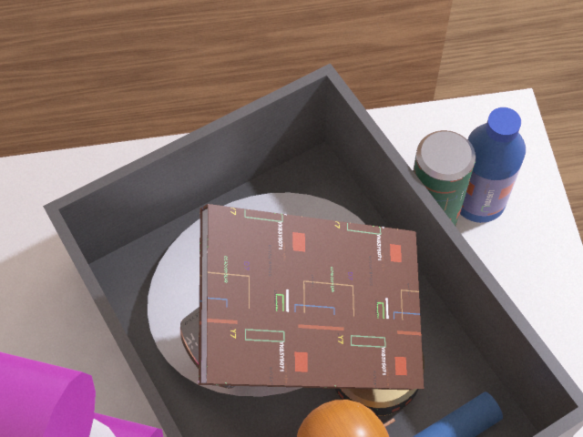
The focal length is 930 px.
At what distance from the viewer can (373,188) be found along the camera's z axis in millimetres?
924

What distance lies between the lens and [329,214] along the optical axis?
3.018 feet

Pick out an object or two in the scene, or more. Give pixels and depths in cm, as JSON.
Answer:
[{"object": "bottle", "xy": [494, 165], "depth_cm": 84.8}, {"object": "book", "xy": [306, 302], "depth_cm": 73.6}]

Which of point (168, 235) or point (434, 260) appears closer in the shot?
point (434, 260)

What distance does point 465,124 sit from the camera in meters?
0.998

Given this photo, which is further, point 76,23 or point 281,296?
point 76,23

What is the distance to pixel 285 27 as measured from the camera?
135.9 cm

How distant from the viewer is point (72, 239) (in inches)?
31.84

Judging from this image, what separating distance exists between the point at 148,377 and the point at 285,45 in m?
0.761

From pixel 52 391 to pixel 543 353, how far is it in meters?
0.447

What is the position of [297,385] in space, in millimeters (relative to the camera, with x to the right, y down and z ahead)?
(5, 129, 715)

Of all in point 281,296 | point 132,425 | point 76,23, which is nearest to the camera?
point 132,425

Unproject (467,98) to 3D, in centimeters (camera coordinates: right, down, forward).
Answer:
(19.4, -13.2, 101.3)

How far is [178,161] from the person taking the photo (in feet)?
2.839

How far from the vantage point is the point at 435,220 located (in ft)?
2.664

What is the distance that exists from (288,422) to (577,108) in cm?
119.9

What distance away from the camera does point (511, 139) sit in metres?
0.829

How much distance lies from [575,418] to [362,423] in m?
0.171
